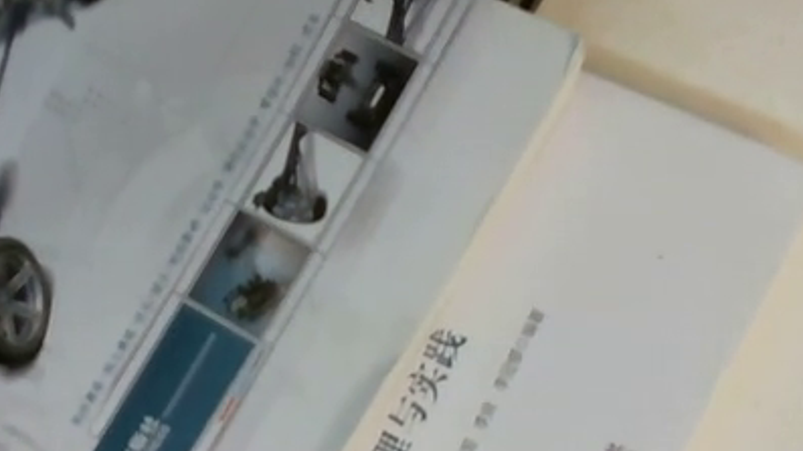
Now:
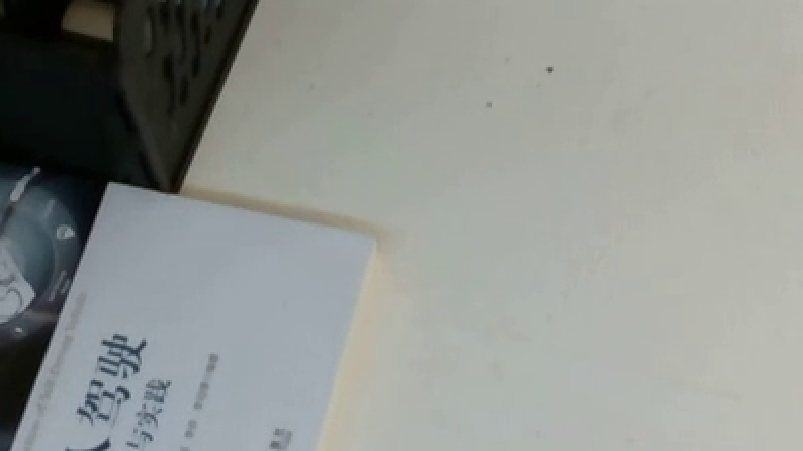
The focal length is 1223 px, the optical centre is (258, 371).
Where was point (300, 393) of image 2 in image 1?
[657, 397]
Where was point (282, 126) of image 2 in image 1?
out of view
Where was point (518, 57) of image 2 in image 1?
out of view
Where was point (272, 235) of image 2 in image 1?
[660, 139]
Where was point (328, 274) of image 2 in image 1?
[737, 218]
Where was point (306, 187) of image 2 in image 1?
[725, 65]
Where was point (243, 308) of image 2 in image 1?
[595, 247]
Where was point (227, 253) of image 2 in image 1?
[586, 155]
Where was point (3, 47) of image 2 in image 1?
out of view
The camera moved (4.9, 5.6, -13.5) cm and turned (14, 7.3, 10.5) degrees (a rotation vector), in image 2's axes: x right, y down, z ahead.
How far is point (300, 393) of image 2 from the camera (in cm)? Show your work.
Match in image 1: (657, 397)
Lens distortion: small
Without the rotation = (657, 397) rotated by (-14, -7.3, -10.5) degrees = (525, 636)
Parallax in y = 636 − 393 = 243 px
Pixels from centre = 636 − 371 = 265 px
Depth = (focal length × move down − pixels from centre × move ahead) ÷ parallax = (1223 × 5.6 − 265 × (-13.5)) ÷ 243 = (6848.8 − (-3577.5)) ÷ 243 = 10426.3 ÷ 243 = 42.9 cm
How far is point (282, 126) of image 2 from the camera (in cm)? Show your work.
Match in image 1: out of view, so can't triangulate
Depth ≈ 47.9 cm
